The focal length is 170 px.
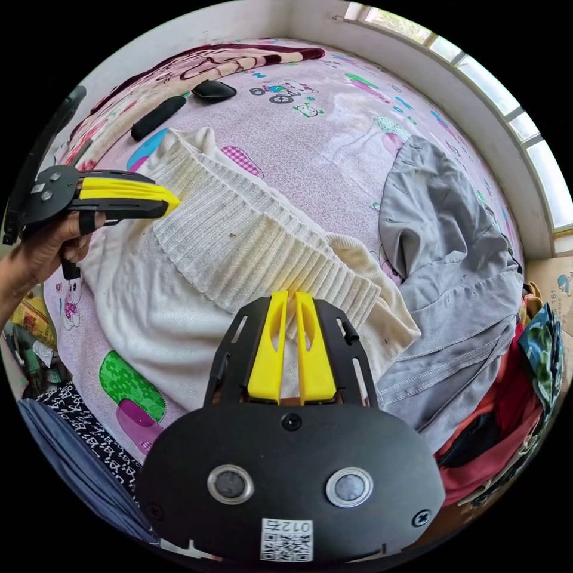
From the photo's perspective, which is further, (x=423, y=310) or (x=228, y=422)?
(x=423, y=310)

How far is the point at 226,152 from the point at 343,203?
23.7cm

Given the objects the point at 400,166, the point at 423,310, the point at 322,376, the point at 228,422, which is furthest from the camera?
the point at 400,166

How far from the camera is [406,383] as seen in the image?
243 mm

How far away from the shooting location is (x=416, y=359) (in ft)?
0.834

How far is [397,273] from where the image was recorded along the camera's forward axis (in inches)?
10.47

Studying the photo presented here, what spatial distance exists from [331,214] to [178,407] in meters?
0.419

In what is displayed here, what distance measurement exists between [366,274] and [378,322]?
73 millimetres

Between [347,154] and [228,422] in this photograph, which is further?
[347,154]

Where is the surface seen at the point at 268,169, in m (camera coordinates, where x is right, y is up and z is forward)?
(-0.033, 0.209, 0.241)

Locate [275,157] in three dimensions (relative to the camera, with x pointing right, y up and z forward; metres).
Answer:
(-0.023, 0.240, 0.245)

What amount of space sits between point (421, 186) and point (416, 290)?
0.911ft

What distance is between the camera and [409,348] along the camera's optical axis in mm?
249

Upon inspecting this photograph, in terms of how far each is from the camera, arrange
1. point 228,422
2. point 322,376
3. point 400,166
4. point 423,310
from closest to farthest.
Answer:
point 228,422, point 322,376, point 423,310, point 400,166

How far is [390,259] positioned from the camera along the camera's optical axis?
25.8 centimetres

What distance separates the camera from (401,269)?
26.3 centimetres

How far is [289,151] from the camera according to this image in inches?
9.82

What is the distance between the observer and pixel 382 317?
21.8cm

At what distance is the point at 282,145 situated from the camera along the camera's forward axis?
0.250 metres

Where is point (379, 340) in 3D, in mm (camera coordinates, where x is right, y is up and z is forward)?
(141, -75, 229)

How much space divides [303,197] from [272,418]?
0.915 feet

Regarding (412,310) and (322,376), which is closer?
(322,376)

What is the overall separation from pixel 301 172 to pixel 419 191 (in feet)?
0.946
